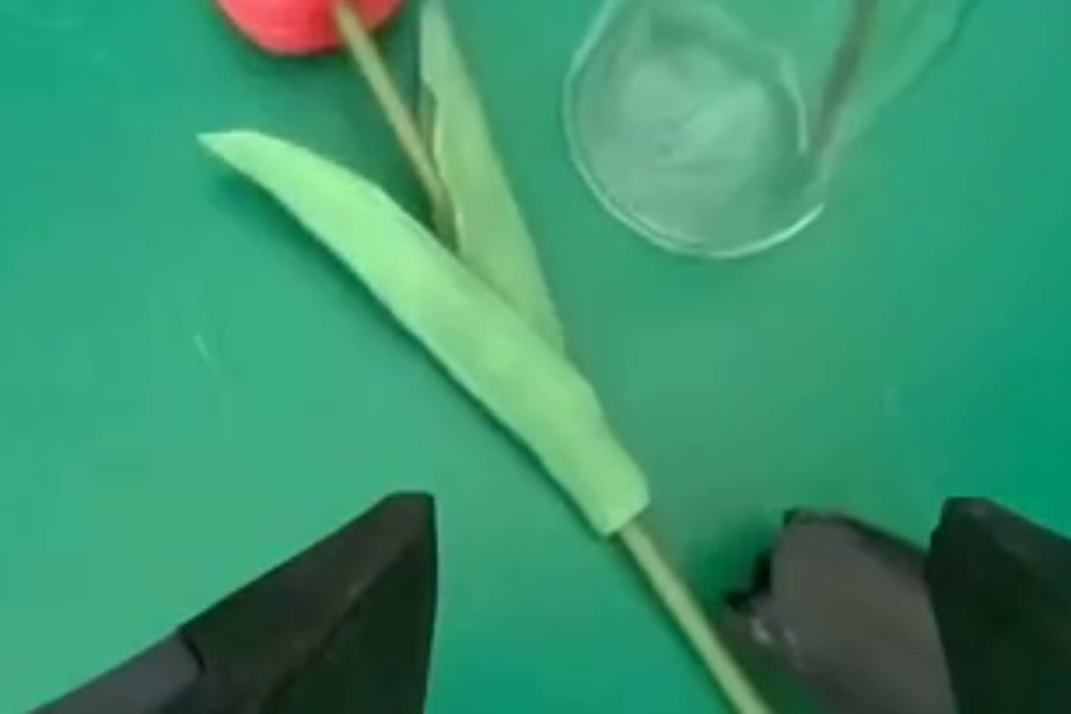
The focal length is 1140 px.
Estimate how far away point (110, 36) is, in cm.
20.9
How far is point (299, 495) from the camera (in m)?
0.195
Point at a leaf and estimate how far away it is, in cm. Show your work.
Location: (495, 355)
Endpoints: (268, 137), (643, 505)
Span in pixels = sqrt((643 - 268)^2 + (505 - 137)^2) = 525 px
Actual span: about 9.5 cm
Distance from the camera = focal length * actual span / span in pixels = 1140 * 9.5 / 525 = 20.6 cm
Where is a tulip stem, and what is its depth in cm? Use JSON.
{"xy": [341, 8], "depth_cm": 21.0}
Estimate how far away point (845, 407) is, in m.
0.221
